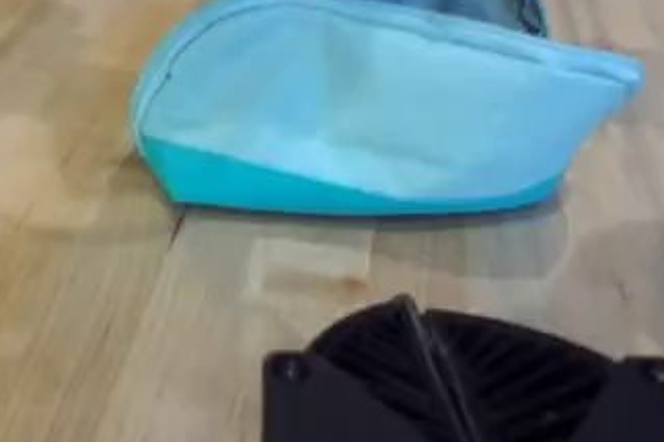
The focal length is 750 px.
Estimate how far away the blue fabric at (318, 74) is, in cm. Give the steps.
True size ≈ 21.8 cm
Endpoints: (144, 74), (642, 74)
Apparent size = 642 - 144 = 498 px
Depth = focal length × true size / apparent size = 750 × 21.8 / 498 = 32.8 cm
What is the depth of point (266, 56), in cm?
32.9
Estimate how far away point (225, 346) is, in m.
0.305
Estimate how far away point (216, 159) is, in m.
0.341
